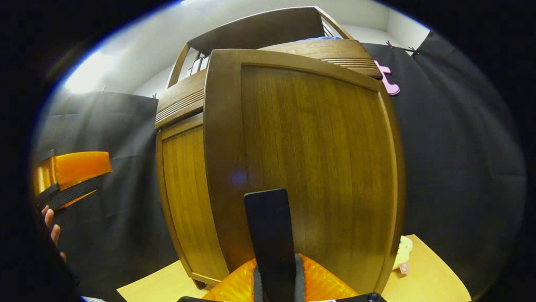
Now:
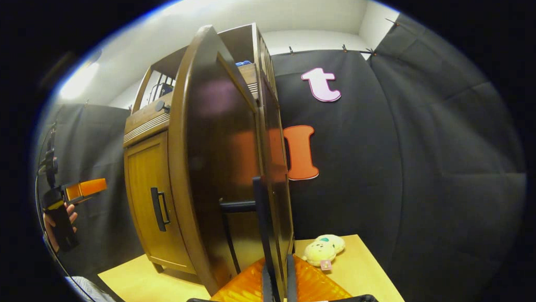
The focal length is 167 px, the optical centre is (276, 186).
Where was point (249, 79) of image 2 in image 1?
[348, 56]
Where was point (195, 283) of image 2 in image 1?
hidden
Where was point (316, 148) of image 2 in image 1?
hidden
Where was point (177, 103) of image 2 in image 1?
moved
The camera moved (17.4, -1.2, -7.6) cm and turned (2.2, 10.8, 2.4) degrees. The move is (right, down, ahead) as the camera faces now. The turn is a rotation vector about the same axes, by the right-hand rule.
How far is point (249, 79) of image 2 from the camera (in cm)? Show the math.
In image 1: (348, 56)
Lens distortion: too large to triangulate
Depth by eye ≈ 35.3 cm
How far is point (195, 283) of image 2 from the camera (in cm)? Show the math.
In image 1: hidden, so can't triangulate
Depth by eye ≈ 45.6 cm
